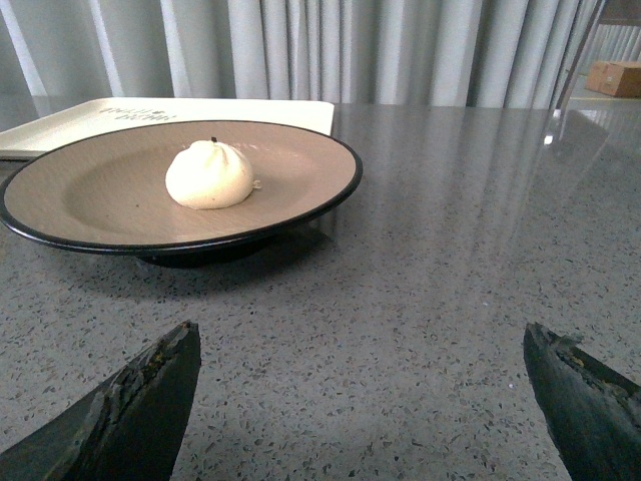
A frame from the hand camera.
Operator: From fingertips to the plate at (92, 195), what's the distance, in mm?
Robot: 240
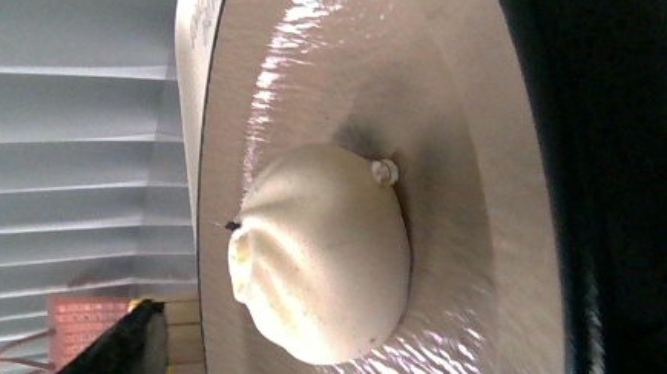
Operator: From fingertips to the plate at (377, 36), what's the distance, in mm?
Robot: 82
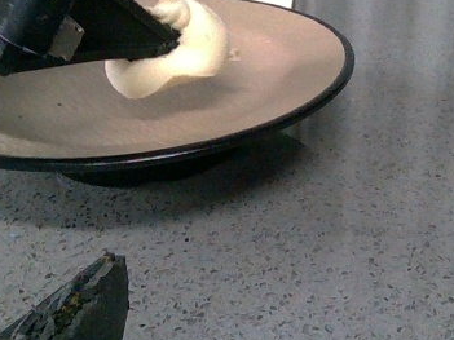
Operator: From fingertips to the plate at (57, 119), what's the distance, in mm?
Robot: 214
